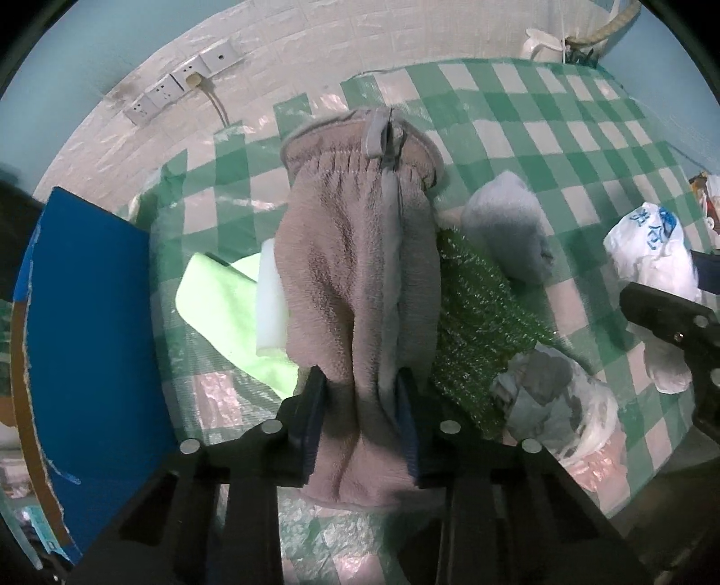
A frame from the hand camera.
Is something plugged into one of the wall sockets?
Yes, there is.
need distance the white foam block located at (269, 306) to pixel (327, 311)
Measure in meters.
0.054 m
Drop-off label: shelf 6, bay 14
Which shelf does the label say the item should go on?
Shelf 6
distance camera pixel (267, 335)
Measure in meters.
0.149 m
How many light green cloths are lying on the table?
There is one light green cloth.
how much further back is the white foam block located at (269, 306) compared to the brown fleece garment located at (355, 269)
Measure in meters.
0.035 m
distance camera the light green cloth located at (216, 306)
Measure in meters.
0.157 m
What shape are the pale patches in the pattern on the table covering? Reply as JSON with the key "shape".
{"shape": "square"}
